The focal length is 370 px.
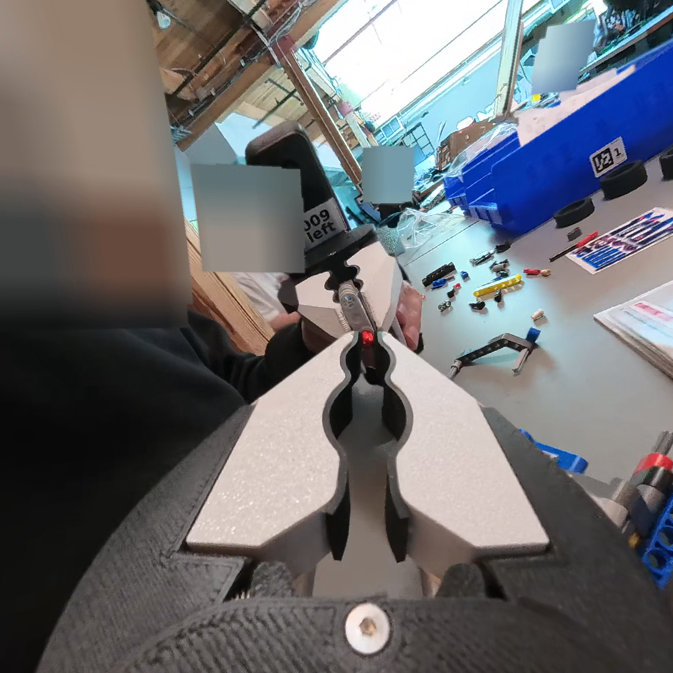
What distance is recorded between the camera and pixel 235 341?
97.5 centimetres

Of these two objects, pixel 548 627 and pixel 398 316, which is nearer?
pixel 548 627

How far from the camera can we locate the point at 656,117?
0.452 meters

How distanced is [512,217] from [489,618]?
0.555 meters

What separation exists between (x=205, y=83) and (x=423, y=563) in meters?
6.115

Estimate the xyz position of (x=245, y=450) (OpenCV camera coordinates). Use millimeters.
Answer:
(-20, 25, 82)

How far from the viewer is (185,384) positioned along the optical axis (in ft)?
1.032

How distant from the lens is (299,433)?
8.5 cm

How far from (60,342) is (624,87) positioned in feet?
2.054

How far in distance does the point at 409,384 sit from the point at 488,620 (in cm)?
6.0

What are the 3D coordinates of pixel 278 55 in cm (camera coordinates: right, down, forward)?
(-64.0, -322.5, 473.0)

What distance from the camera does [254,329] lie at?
3.405ft

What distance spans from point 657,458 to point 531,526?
0.100 m

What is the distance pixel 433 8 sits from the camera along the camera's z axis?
5.253m

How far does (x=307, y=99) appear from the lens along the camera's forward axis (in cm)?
499.2

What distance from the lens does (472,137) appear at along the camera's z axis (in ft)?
5.497

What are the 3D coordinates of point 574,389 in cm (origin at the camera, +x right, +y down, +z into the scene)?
(14.0, 3.2, 20.7)

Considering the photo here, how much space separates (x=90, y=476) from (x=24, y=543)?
0.043m

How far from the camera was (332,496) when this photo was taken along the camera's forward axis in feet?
0.228
